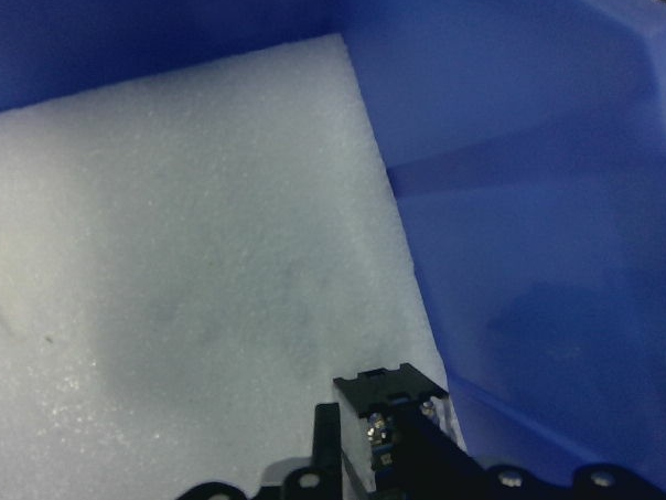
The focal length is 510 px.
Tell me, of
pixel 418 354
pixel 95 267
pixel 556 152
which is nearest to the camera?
pixel 556 152

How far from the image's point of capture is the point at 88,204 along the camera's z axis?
15.9 centimetres

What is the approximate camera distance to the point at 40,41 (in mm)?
138

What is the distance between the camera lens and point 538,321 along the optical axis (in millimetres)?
134

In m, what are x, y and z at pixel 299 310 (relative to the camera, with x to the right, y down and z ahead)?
(-0.012, 0.021, 0.179)

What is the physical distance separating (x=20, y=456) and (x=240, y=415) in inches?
2.65

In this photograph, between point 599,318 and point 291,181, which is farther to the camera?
point 291,181

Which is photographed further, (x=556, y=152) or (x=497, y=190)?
(x=497, y=190)

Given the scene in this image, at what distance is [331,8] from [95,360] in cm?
13.8

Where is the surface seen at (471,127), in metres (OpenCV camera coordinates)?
(0.036, -0.032, 0.133)

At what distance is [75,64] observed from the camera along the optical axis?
0.150m

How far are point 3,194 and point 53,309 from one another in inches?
1.48

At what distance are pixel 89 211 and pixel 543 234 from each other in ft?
0.432

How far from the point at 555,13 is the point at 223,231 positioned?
115mm

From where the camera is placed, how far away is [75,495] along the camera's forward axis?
6.26 inches

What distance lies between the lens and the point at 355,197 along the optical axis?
0.184m

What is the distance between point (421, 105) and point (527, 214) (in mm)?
48

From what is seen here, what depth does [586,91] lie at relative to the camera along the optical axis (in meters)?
0.097

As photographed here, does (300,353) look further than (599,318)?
Yes

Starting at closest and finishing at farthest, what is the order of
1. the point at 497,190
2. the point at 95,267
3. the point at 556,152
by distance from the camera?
the point at 556,152, the point at 497,190, the point at 95,267

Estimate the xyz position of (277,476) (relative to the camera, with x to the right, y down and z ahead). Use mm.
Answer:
(-13, 53, 120)

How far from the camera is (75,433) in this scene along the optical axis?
0.159 metres

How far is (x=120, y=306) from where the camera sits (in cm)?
16.2
